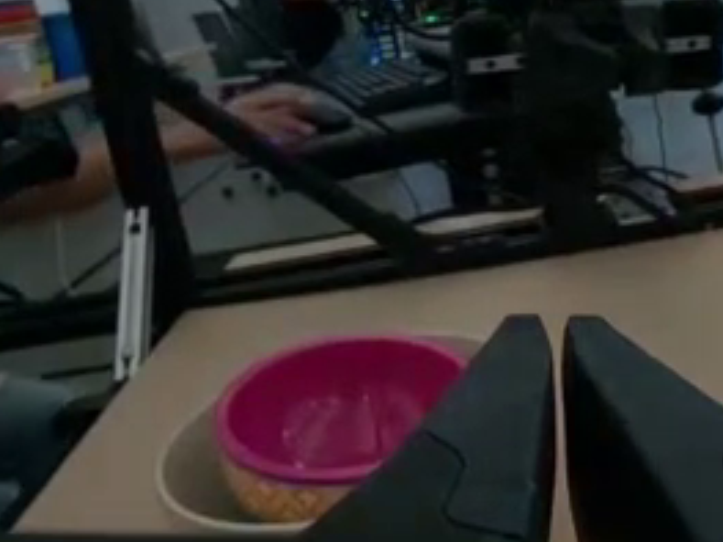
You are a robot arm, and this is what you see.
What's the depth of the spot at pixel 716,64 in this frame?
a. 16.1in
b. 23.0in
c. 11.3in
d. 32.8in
b
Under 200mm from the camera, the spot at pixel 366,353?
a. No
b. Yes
a
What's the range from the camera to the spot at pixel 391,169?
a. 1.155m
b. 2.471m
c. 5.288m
a
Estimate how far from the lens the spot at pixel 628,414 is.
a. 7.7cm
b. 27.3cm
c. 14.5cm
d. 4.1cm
a
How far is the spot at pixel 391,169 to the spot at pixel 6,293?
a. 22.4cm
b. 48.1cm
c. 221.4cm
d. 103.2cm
b
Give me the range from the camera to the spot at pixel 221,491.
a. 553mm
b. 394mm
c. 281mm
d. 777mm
b
